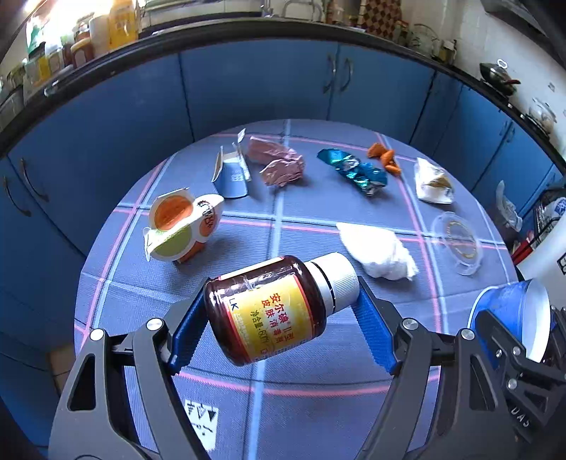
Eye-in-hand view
Could you estimate how far the brown medicine bottle at pixel (x=276, y=311) is from the camera? (in cm) Answer in a sentence. -> It's about 7.9 centimetres away.
The point at (x=244, y=349) and the point at (x=140, y=302): how much farther off is the second one? (in cm) Tell me briefly. -> 8.0 centimetres behind.
how far is the brown medicine bottle at pixel (x=276, y=311) from the point at (x=290, y=271) in real life
(in cm) Answer in a sentence. -> It's about 1.8 centimetres.
What margin of depth does the point at (x=391, y=84) have over the point at (x=236, y=309)? (in cm) Tell me briefly. -> 49.5 centimetres, approximately.
How far back from the lens is the worktop at pixel (x=318, y=406)? (in cm) Tell me briefly. -> About 11.8 centimetres.
